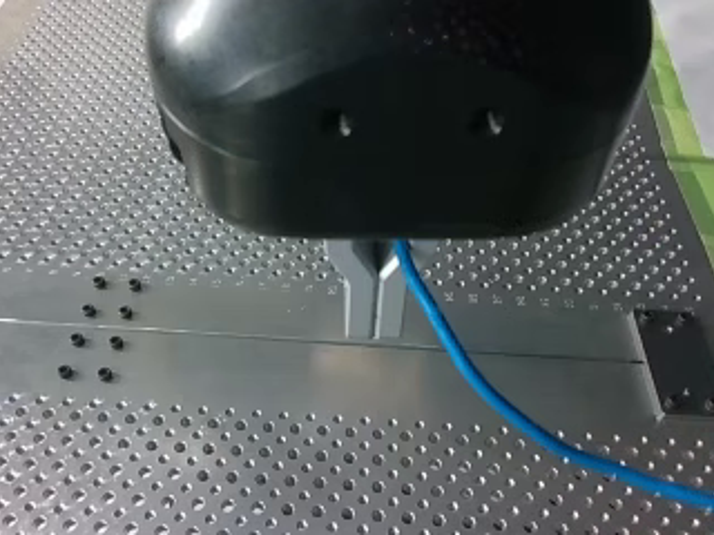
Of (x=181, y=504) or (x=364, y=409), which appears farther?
(x=364, y=409)

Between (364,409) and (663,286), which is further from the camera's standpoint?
(663,286)

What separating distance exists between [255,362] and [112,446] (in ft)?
0.393

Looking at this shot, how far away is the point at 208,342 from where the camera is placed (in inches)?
20.91

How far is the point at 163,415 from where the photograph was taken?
48.5cm

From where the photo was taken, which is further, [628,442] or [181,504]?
[628,442]

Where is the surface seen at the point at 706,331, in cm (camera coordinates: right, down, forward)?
(28.5, 5.2, 56.9)

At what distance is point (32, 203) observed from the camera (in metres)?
0.626

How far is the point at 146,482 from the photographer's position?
0.450m

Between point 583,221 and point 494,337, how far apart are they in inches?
6.80

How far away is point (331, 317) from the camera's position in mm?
555

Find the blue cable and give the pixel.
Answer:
(514,420)

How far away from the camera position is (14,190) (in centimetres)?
63.7

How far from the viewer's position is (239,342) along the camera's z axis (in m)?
0.533

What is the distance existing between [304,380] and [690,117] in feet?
1.792

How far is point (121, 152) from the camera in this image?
682 mm

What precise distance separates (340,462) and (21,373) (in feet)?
0.824

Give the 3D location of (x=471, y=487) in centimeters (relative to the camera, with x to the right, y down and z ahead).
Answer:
(7.8, 15.0, 46.4)
